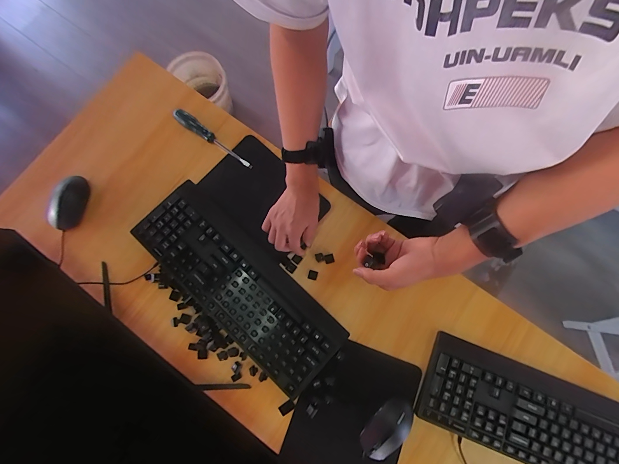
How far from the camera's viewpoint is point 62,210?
587 mm

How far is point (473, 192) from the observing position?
34.5cm

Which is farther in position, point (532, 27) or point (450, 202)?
point (450, 202)

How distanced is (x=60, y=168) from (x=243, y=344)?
0.515 m

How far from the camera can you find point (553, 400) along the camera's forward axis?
51.9 cm

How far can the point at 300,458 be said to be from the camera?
537mm

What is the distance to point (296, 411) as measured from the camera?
547 millimetres

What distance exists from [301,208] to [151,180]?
0.340 metres

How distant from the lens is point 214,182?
24.36 inches

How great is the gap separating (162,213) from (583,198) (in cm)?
61.4

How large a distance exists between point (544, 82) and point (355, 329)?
46.4 cm

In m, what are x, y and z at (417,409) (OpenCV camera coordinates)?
(0.188, 0.308, 0.525)

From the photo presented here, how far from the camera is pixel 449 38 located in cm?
21.1

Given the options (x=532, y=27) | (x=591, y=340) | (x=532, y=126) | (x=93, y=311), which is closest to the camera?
(x=532, y=27)

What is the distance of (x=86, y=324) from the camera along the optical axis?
648 mm

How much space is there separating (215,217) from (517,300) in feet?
4.119

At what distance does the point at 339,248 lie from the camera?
1.949ft

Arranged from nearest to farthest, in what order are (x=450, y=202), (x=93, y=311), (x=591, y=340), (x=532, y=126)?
(x=532, y=126), (x=450, y=202), (x=93, y=311), (x=591, y=340)

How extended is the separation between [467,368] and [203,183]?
604 millimetres

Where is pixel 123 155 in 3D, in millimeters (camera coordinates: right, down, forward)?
(-391, -161, 638)

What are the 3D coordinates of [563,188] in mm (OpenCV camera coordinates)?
(238, -41, 285)

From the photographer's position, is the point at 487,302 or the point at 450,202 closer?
the point at 450,202
